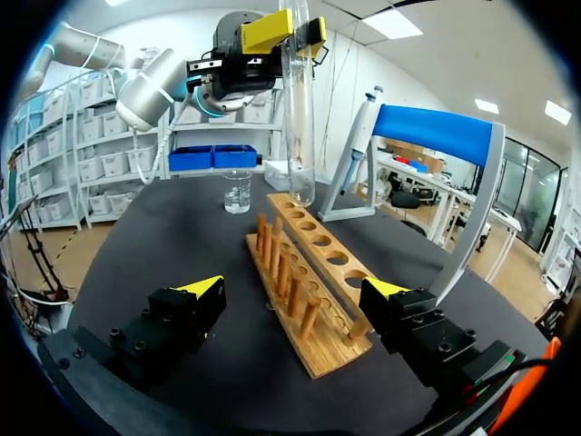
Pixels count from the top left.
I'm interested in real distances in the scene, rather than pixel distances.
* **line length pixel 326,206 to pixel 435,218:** 1.62 m.
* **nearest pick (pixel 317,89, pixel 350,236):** Pixel 350,236.
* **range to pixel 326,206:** 0.41 m.
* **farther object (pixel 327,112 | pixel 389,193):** Pixel 389,193.
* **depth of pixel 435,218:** 1.44 m.
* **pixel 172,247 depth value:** 0.27 m.
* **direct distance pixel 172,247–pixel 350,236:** 0.34 m.
